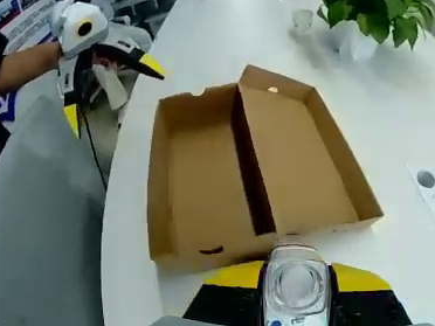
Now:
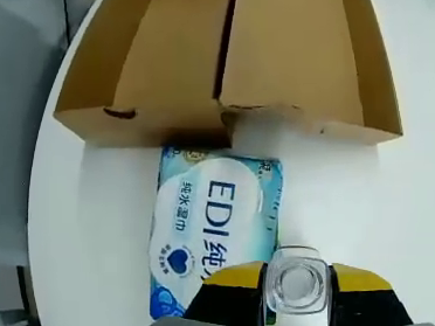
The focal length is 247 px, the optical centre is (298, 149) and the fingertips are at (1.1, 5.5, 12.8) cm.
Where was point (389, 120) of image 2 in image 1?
[373, 209]
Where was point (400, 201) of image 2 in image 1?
[397, 256]
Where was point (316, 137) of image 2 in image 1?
[331, 234]
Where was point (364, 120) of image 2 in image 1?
[358, 216]
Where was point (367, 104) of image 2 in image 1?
[356, 202]
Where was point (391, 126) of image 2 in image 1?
[375, 213]
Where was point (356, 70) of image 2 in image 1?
[341, 179]
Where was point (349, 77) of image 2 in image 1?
[338, 187]
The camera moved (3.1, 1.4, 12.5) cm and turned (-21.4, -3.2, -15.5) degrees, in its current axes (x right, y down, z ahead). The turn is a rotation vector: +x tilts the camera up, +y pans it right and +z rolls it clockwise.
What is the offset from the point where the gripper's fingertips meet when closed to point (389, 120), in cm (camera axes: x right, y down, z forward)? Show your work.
In image 1: (373, 209)
Lens distortion: too large to triangulate
Depth: about 22.6 cm
Right of the camera: about 8.8 cm
Down from the camera: about -2.7 cm
Offset = (right, down, depth) - fingertips = (8.8, -2.7, 22.6) - (1.1, 5.5, 12.8) = (7.7, -8.2, 9.8) cm
Would closing now pinch that exact spot? no
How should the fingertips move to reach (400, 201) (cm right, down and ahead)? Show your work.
In image 1: (397, 256)
Lens distortion: too large to triangulate
Depth: about 24.1 cm
Right of the camera: about 10.8 cm
Down from the camera: about 5.5 cm
Offset = (right, down, depth) - fingertips = (10.8, 5.5, 24.1) - (1.1, 5.5, 12.8) = (9.7, 0.0, 11.3) cm
Would closing now pinch that exact spot? no
